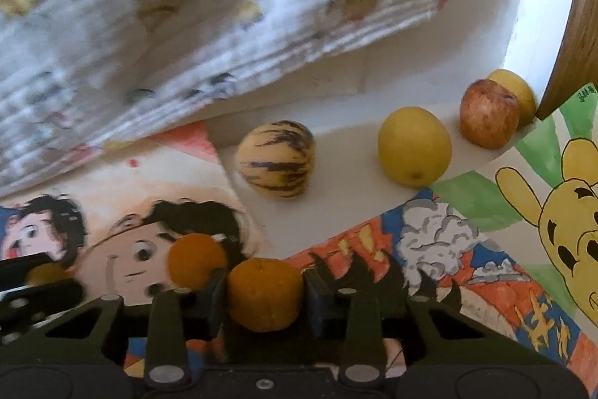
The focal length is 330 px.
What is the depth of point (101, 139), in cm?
20.5
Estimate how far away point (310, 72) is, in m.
0.248
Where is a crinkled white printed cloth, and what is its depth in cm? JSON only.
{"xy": [69, 23], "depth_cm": 13.7}
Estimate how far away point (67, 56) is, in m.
0.150
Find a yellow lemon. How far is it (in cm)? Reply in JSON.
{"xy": [413, 140], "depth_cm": 21.2}
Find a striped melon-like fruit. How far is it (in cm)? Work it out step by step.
Position in the image: (277, 154)
Edge pixels: (236, 157), (314, 160)
Apparent span = √((314 - 236)² + (160 - 157)²) = 78 px
Real span ≈ 5.1 cm
Depth = focal length · real span / apparent span = 330 · 5.1 / 78 = 21.6 cm
